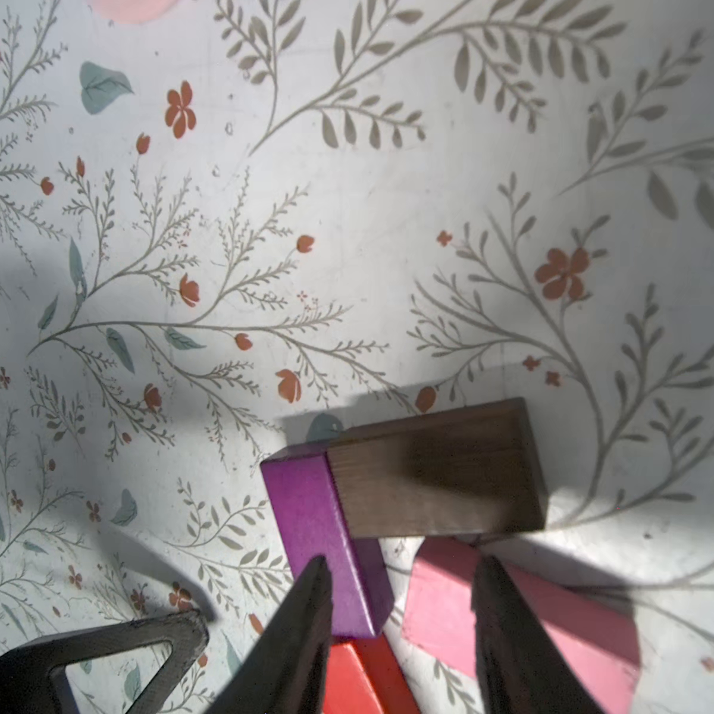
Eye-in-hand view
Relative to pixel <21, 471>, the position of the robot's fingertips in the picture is lower.
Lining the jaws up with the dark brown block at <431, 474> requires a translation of 1 cm right and 1 cm up.
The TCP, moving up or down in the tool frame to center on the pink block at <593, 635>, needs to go 2 cm down.
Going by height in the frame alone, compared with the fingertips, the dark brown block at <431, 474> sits higher.
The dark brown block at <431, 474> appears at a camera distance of 11 cm.
